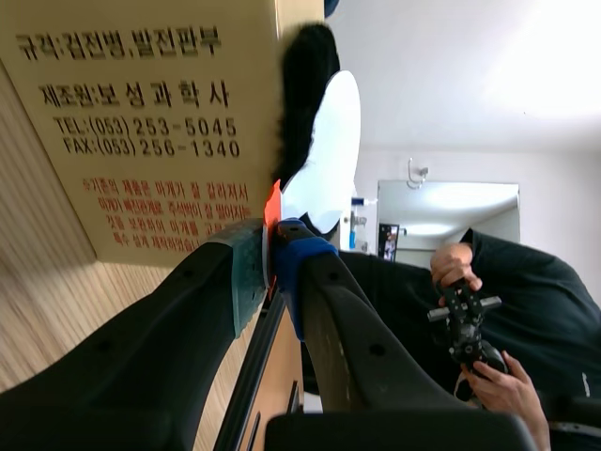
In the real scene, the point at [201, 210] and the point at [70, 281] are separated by 76 millimeters, point to point.
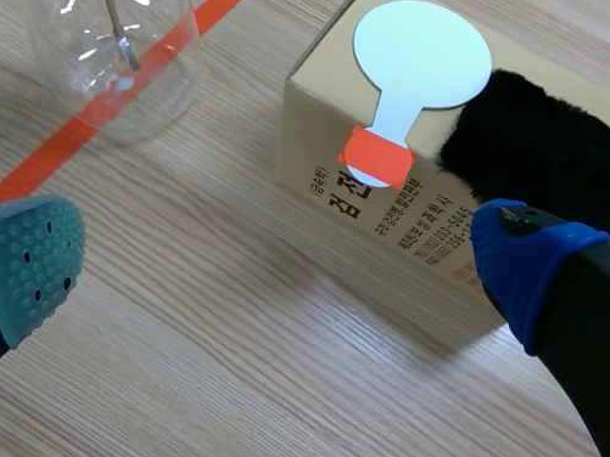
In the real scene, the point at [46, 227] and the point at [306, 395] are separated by 199 millimeters, point to point.
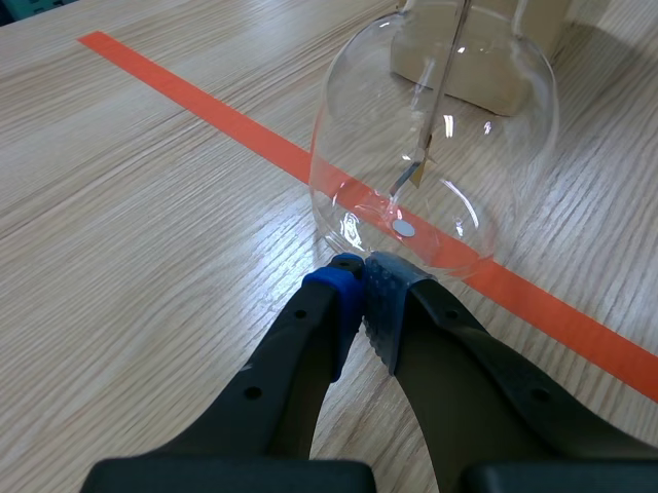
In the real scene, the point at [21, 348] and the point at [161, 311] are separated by 56 millimeters, point to point.
